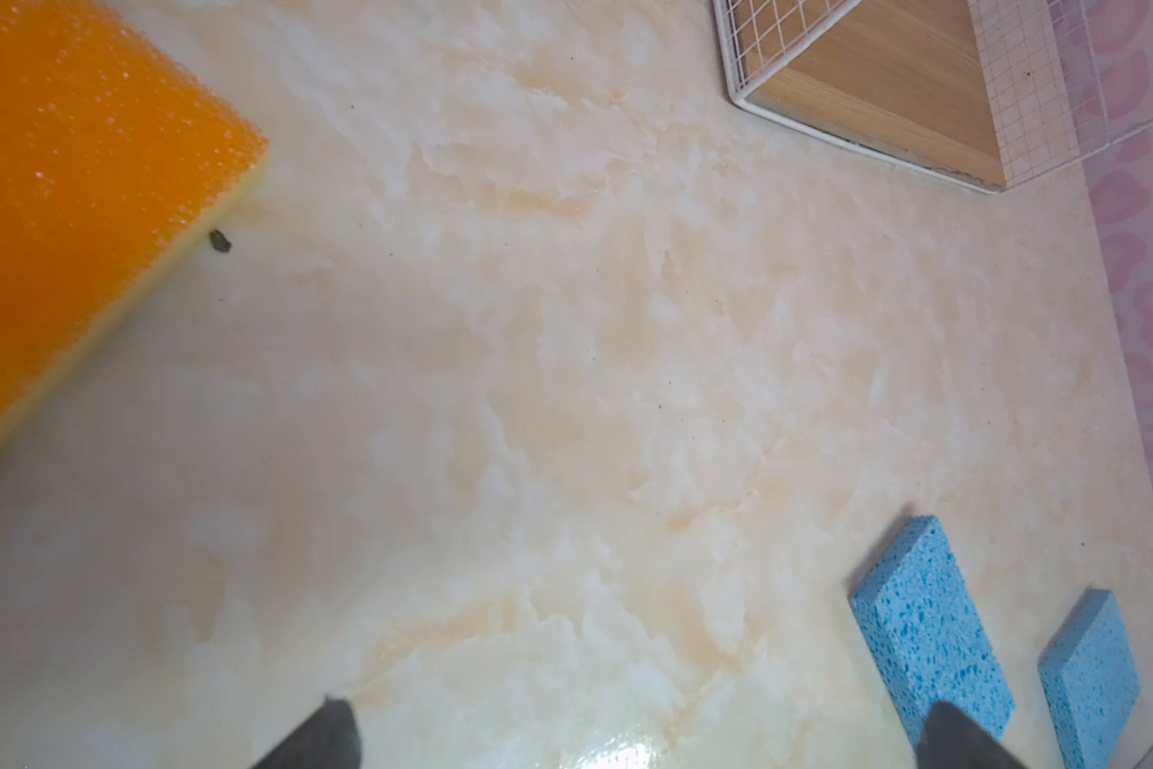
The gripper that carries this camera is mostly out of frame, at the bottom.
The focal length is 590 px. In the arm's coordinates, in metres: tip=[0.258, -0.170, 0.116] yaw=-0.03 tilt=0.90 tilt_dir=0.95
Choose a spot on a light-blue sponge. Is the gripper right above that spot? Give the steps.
Light-blue sponge: pixel (915, 612)
Spot straight below the gripper: (424, 653)
Error right in the image ~ 0.242 m
Error up in the image ~ -0.001 m
Image right, in the arm's axes = (cos(yaw), sin(yaw)) = (cos(-0.03), sin(-0.03)) = (1.000, -0.030)
Image up, in the arm's axes = (-sin(yaw), cos(yaw)) = (0.030, 1.000)
Move = error right * image right + error up * image up = 0.242 * (1.000, -0.030) + (-0.001) * (0.030, 1.000) = (0.242, -0.008) m
Goal = tip + move = (0.258, -0.170) + (0.242, -0.008) = (0.500, -0.178) m
Length of the move = sqrt(0.242**2 + (-0.008)**2) = 0.242 m
Lined up (within 0.02 m)? 0.242 >= 0.02, so no
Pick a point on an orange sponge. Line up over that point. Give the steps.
Orange sponge: pixel (27, 160)
Spot straight below the gripper: (424, 653)
Error right in the image ~ -0.103 m
Error up in the image ~ 0.111 m
Image right, in the arm's axes = (cos(yaw), sin(yaw)) = (cos(-0.03), sin(-0.03)) = (1.000, -0.030)
Image up, in the arm's axes = (-sin(yaw), cos(yaw)) = (0.030, 1.000)
Move = error right * image right + error up * image up = -0.103 * (1.000, -0.030) + 0.111 * (0.030, 1.000) = (-0.100, 0.114) m
Goal = tip + move = (0.258, -0.170) + (-0.100, 0.114) = (0.158, -0.056) m
Length of the move = sqrt((-0.100)**2 + 0.114**2) = 0.152 m
Lined up before the move (within 0.02 m)? 0.152 >= 0.02, so no
